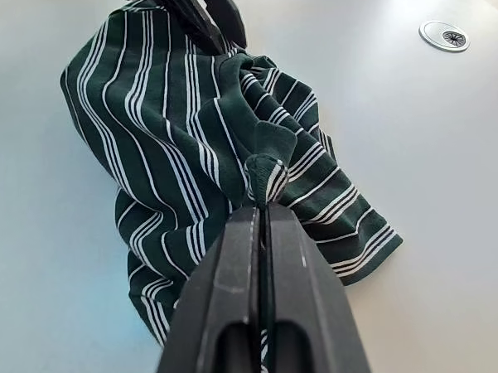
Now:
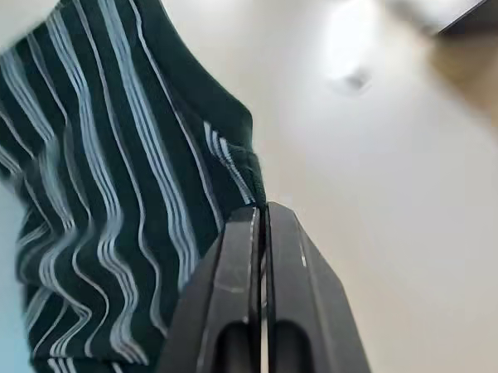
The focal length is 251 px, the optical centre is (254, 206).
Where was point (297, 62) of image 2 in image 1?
[392, 8]
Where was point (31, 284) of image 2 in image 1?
[123, 229]
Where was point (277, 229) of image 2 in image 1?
on the gripper
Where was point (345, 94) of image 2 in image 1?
[453, 46]
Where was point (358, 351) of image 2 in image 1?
on the gripper
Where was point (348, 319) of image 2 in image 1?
on the gripper
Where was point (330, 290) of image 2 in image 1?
on the gripper
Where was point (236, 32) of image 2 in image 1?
out of view
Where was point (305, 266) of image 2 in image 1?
on the gripper
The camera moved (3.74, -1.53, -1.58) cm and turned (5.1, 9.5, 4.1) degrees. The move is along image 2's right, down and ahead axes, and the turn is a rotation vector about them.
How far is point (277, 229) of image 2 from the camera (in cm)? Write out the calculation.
Match in image 1: it moves with the camera, so can't triangulate
Depth by eye ≈ 7.4 cm
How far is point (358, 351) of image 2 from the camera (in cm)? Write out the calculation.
Match in image 1: it moves with the camera, so can't triangulate
Depth by eye ≈ 5.1 cm
